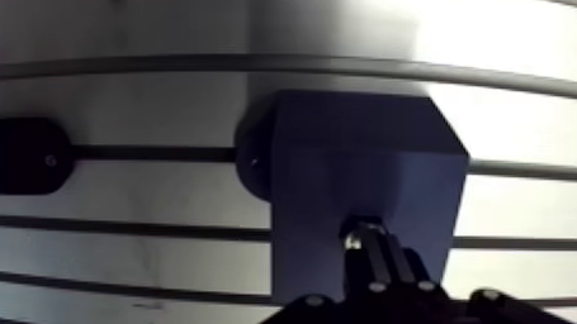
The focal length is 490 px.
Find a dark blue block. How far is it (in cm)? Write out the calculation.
Location: (368, 161)
Edges: (272, 196), (459, 196)
Apparent size = 459 - 272 = 187 px
True size: about 7.3 cm
Distance from the camera = focal length * true size / apparent size = 490 * 7.3 / 187 = 19.1 cm
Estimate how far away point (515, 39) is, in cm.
21.4
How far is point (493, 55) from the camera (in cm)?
21.9
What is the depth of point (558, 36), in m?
0.21
